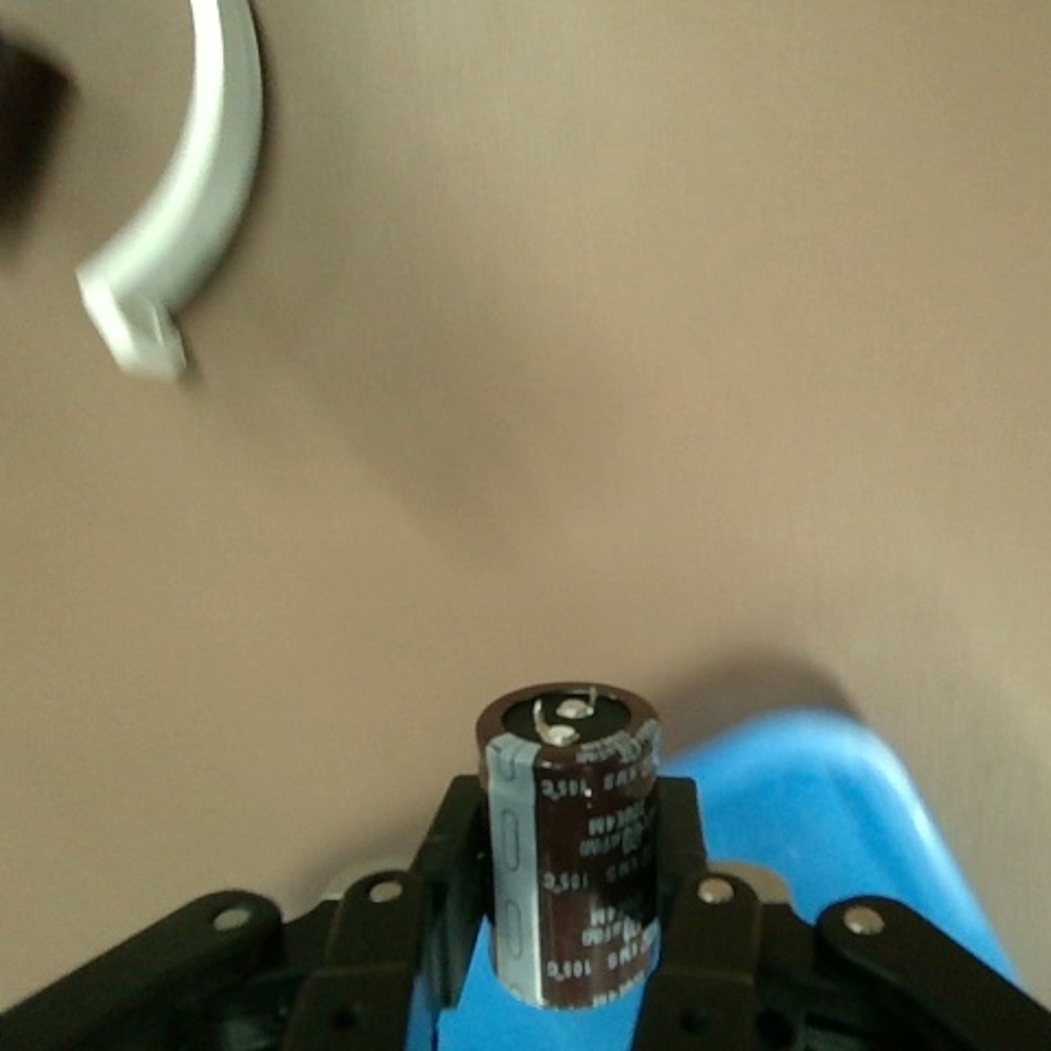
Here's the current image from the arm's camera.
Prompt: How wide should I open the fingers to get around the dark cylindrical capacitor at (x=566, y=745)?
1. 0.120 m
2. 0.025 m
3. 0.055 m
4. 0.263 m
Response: 2.

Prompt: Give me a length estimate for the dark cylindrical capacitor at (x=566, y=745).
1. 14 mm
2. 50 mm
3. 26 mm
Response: 2.

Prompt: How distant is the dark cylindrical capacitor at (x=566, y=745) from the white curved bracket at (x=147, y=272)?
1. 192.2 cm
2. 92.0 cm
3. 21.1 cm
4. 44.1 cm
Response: 3.

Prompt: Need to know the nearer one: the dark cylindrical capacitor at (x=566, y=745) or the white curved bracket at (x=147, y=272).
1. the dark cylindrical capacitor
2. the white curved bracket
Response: 1.

